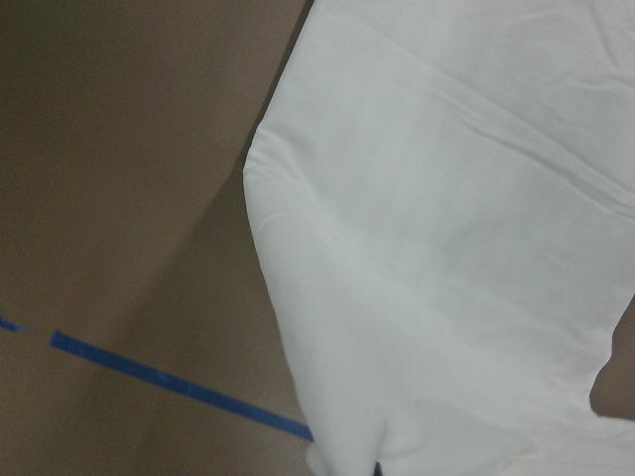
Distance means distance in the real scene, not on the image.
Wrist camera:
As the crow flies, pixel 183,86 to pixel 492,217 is 9 in.
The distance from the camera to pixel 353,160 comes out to 13 in.
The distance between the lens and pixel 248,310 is 13 in.
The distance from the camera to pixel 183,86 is 12 in.
